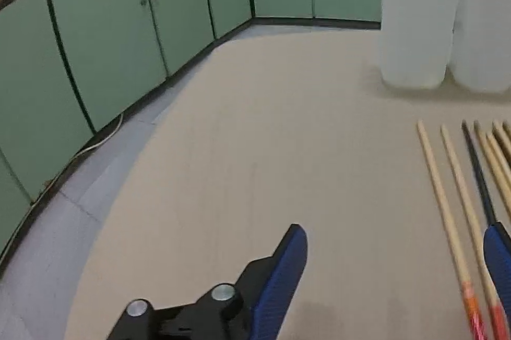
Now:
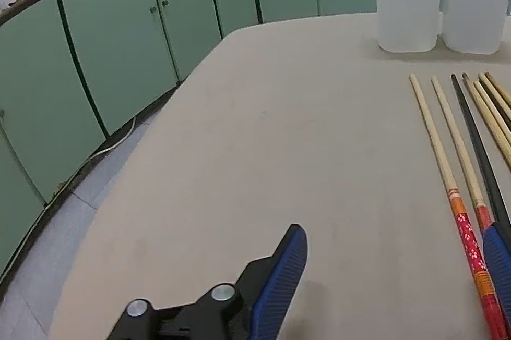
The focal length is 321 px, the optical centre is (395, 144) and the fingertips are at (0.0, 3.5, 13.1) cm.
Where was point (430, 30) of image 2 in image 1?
[439, 63]
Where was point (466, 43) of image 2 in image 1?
[476, 80]
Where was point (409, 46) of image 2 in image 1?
[415, 80]
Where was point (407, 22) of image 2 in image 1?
[415, 55]
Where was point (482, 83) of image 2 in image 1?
[496, 135]
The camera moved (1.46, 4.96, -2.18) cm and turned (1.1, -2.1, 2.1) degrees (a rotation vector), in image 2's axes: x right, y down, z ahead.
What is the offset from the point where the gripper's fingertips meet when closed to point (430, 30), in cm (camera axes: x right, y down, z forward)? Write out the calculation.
Match in image 1: (439, 63)
Lens distortion: too large to triangulate
Estimated depth: about 33.3 cm
Right of the camera: about 3.8 cm
Down from the camera: about -12.4 cm
Offset = (right, down, depth) - fingertips = (3.8, -12.4, 33.3) - (0.0, 3.5, 13.1) = (3.8, -15.9, 20.2) cm
Between the fingers? no
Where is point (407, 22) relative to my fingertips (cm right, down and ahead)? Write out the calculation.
Match in image 1: (415, 55)
Lens distortion: too large to triangulate
Estimated depth: about 32.3 cm
Right of the camera: about 1.3 cm
Down from the camera: about -12.9 cm
Offset = (right, down, depth) - fingertips = (1.3, -12.9, 32.3) - (0.0, 3.5, 13.1) = (1.3, -16.4, 19.2) cm
Between the fingers? no
